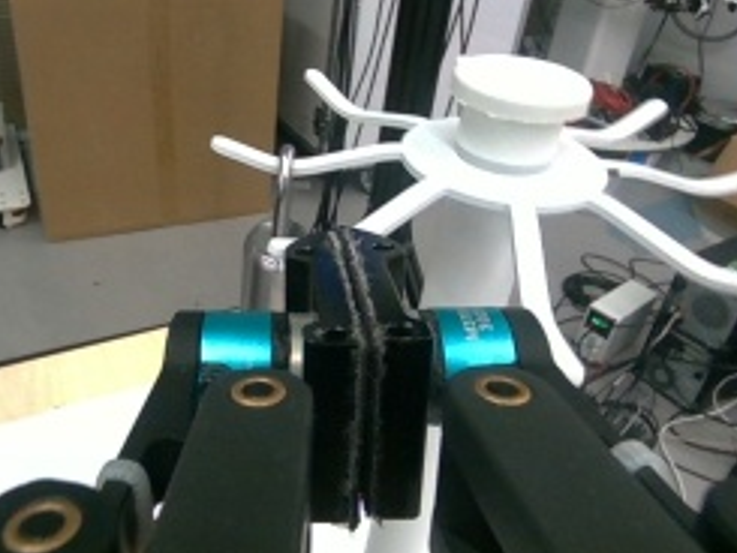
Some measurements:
quick q: the spot at pixel (642, 160) farther from cam than the spot at pixel (76, 211)?
yes
whats closer to the camera the spot at pixel (702, 112) or the spot at pixel (338, 452)
Reply in plain English.
The spot at pixel (338, 452), by the look of it.
What is the depth value of the spot at pixel (212, 262)? Reply in plain English.
That's 1.91 meters.
Taking depth into account, what's the distance between the spot at pixel (73, 278) and the spot at pixel (702, 112)? Reply in plain English.
It's about 2.76 meters.
what depth is the spot at pixel (73, 278) at
Reply in plain English.
I'd estimate 1.75 meters.
Find the depth of the spot at pixel (106, 28). Reply in plain English.
Somewhere near 1.62 meters.
